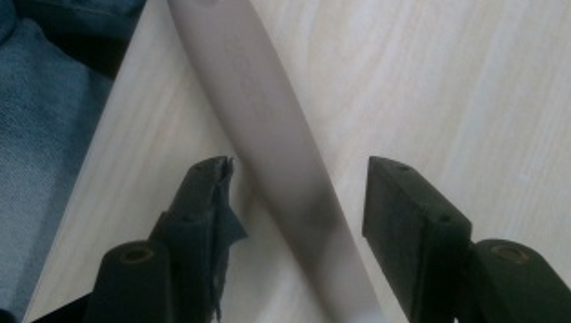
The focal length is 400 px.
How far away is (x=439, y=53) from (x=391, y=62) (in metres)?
0.017

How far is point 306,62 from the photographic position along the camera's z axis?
0.130m

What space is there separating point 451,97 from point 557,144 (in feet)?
0.153

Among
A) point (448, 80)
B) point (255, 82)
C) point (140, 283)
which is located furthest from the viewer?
point (448, 80)

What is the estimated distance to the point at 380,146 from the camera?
0.455ft

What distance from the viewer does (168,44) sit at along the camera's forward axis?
121 millimetres

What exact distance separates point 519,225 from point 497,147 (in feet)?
0.104

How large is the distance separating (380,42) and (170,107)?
7.3 centimetres

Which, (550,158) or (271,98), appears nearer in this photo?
(271,98)

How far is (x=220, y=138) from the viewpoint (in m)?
0.128

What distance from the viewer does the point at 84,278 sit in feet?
0.411

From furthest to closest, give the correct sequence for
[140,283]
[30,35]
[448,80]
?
1. [30,35]
2. [448,80]
3. [140,283]

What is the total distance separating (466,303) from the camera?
0.066 m

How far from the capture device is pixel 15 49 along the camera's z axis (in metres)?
0.189

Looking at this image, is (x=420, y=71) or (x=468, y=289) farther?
(x=420, y=71)

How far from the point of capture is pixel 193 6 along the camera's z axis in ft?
0.366

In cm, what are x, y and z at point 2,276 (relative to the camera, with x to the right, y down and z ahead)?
(-13.6, 5.6, 18.1)

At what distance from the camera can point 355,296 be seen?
137mm

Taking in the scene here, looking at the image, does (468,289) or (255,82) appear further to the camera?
(255,82)

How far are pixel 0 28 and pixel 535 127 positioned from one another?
24.4cm

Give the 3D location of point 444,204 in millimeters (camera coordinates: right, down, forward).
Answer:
(29, 8, 73)

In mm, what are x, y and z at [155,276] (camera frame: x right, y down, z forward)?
(-21, 18, 62)

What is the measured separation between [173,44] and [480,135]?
0.111m
